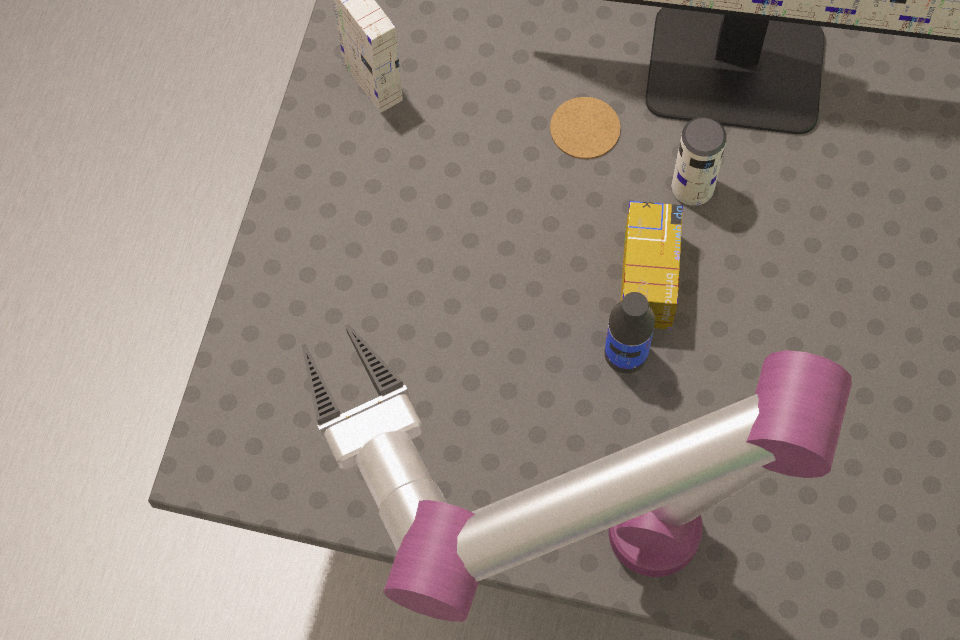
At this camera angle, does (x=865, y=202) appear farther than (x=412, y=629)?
No

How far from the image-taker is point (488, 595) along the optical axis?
2706 millimetres

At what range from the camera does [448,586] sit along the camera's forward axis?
1.485m

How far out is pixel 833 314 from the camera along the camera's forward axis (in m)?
2.019

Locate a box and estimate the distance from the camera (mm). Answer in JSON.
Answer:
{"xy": [370, 50], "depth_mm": 2012}

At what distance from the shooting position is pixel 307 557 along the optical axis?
2.734 metres

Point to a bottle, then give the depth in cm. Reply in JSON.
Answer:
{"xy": [629, 333], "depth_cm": 189.3}

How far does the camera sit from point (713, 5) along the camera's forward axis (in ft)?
6.659

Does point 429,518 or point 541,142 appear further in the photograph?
point 541,142

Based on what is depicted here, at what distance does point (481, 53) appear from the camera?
7.131 feet

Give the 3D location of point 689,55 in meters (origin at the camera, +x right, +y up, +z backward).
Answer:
(0.270, 0.341, -2.157)

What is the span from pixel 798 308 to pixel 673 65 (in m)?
0.365

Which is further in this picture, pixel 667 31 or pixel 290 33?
pixel 290 33

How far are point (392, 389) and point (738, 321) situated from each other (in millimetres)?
565

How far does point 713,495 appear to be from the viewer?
1.643m

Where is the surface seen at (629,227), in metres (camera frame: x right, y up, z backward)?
(0.177, 0.110, -1.984)

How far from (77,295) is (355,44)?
1072 mm

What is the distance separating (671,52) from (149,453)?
118.0 centimetres

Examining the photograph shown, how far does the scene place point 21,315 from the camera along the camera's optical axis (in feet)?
9.564
